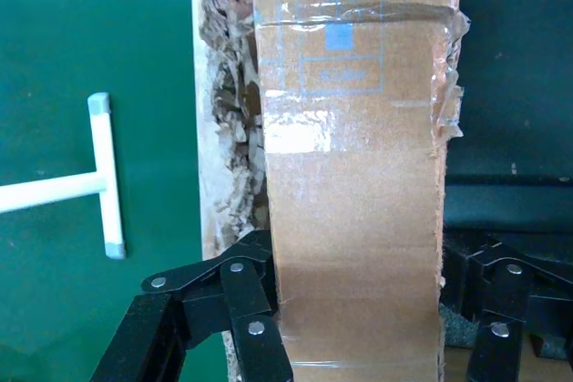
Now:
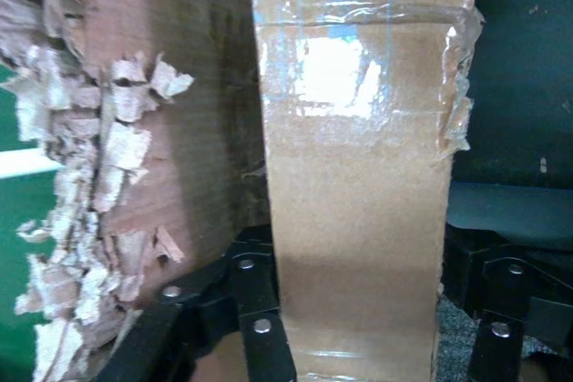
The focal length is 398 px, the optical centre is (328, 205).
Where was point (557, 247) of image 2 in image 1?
[528, 229]
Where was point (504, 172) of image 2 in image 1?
[485, 176]
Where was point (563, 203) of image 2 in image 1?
[529, 196]
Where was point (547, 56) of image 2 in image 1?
[510, 89]
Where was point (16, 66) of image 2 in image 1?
[220, 124]
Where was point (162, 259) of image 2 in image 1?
hidden
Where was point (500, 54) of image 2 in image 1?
[476, 88]
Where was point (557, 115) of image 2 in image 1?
[521, 131]
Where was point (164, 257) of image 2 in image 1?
hidden
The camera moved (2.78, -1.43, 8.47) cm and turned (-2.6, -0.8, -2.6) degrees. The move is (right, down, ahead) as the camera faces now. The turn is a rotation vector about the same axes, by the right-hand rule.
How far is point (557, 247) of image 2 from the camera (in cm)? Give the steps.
Same point in image 1: (528, 229)
Lens distortion: small
With the camera's turn undone = (528, 229) rotated by (2.6, 0.8, 2.6) degrees = (534, 220)
Parallax in y = 220 − 247 = -27 px
Pixels from centre = 220 − 205 = 15 px
Depth = (focal length × move down − pixels from centre × move ahead) / parallax = (398 × (-1.43) − 15 × 8.47) / (-27) = (-569.14 − 127.05) / (-27) = -696.19 / (-27) = 25.8 cm
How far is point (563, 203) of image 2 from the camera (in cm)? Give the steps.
Same point in image 1: (529, 196)
Lens distortion: small
With the camera's turn undone = (529, 196) rotated by (2.6, 0.8, 2.6) degrees = (537, 187)
Parallax in x = 537 − 563 = -26 px
Pixels from centre = 537 − 328 = 209 px
Depth = (focal length × move right − pixels from centre × move ahead) / parallax = (398 × 2.78 − 209 × 8.47) / (-26) = (1106.44 − 1770.23) / (-26) = -663.79 / (-26) = 25.5 cm
